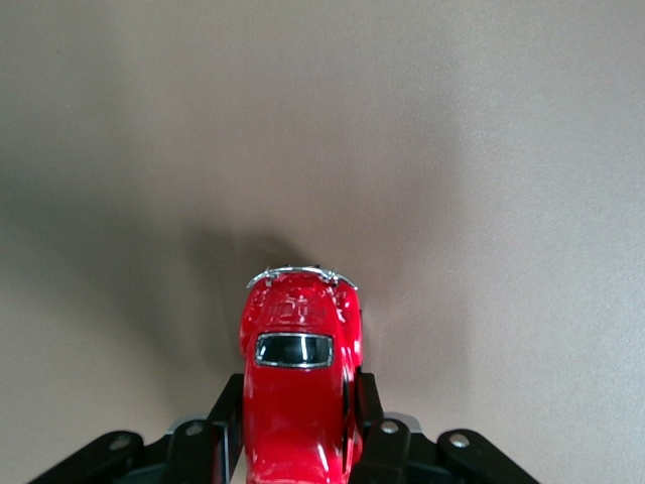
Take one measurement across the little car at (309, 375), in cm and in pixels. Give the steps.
Actual size ≈ 3.7 cm
Endpoints: (245, 375), (355, 375)
Size in pixels = 355 − 245 = 110 px
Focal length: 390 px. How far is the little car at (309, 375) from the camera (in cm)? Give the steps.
Depth = focal length × actual size / size in pixels = 390 × 3.7 / 110 = 13.1 cm
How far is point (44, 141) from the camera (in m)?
0.160
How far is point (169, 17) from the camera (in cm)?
14.1
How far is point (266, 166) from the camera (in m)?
0.148
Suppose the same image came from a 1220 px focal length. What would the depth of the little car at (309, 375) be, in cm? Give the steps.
Depth = focal length × actual size / size in pixels = 1220 × 3.7 / 110 = 41.0 cm
